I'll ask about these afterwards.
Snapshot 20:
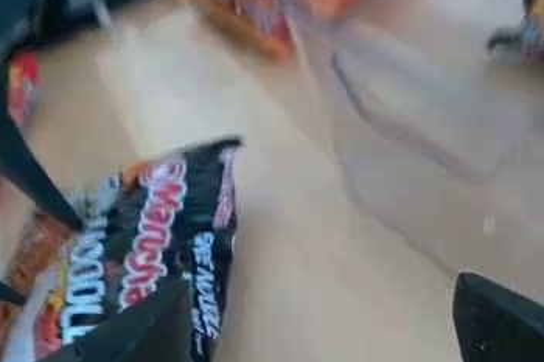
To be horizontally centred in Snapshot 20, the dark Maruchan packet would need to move right.
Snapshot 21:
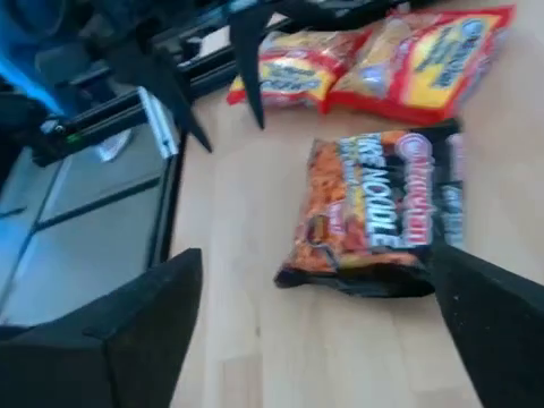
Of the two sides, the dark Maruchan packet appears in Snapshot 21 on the right.
